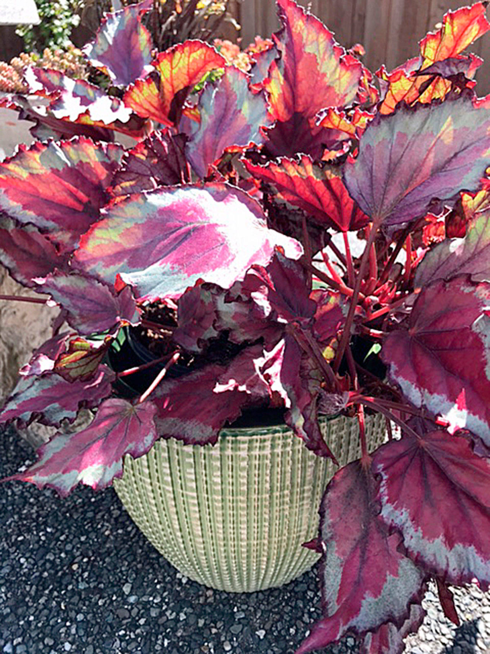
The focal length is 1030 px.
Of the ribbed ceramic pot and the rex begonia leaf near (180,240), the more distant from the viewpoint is the ribbed ceramic pot.
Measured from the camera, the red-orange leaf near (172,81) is thirty-seven inches away.
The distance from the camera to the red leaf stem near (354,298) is thirty-four inches.
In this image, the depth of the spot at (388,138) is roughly thirty-one inches.
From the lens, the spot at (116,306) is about thirty-four inches away.
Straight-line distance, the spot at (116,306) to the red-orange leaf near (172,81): nine inches.
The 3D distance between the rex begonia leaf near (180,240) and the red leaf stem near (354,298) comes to seven inches.
